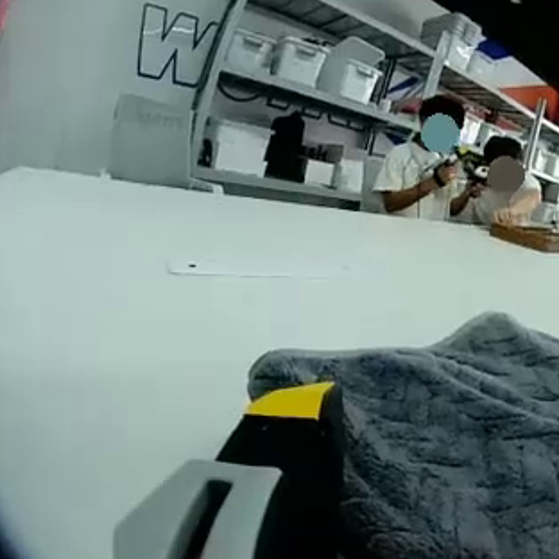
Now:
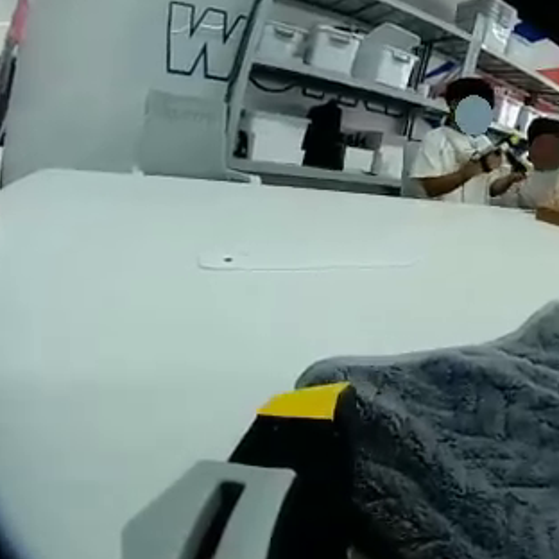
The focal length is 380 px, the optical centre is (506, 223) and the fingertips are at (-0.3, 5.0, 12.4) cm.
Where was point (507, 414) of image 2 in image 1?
[431, 405]
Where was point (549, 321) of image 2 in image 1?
[480, 330]
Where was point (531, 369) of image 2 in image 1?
[455, 369]
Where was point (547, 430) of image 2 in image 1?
[465, 420]
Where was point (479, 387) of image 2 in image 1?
[407, 381]
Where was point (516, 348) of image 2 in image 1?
[447, 352]
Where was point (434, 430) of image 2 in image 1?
[365, 414]
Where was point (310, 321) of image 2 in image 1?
[268, 323]
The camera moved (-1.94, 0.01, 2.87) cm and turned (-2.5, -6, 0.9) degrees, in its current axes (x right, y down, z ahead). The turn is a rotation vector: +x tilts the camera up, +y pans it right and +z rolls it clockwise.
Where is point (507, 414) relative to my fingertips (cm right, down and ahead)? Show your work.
Same point in image 1: (431, 405)
Lens distortion: too large to triangulate
Depth ≈ 15.5 cm
Right of the camera ≈ 0.1 cm
Down from the camera ≈ 8.6 cm
Offset = (right, down, depth) - fingertips = (0.1, 8.6, 15.5) - (-0.3, 5.0, 12.4) = (0.4, 3.6, 3.1) cm
Would the fingertips close on that exact spot? no
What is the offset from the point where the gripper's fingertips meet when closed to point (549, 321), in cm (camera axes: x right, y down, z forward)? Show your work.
Same point in image 1: (480, 330)
Lens distortion: small
With the camera's turn undone = (480, 330) rotated by (2.5, 6, -0.9) degrees = (521, 312)
Parallax in x = 521 - 549 = -28 px
Pixels from centre = 521 - 506 = 15 px
Depth = (focal length · move right - pixels from centre · move ahead) / parallax = (380 · (-1.94) - 15 · 2.87) / (-28) = (-737.2 - 43.05) / (-28) = -780.25 / (-28) = 27.9 cm
Right of the camera ≈ 3.2 cm
Down from the camera ≈ 7.4 cm
Offset = (right, down, depth) - fingertips = (3.2, 7.4, 27.9) - (-0.3, 5.0, 12.4) = (3.5, 2.4, 15.5) cm
Would the fingertips close on that exact spot? no
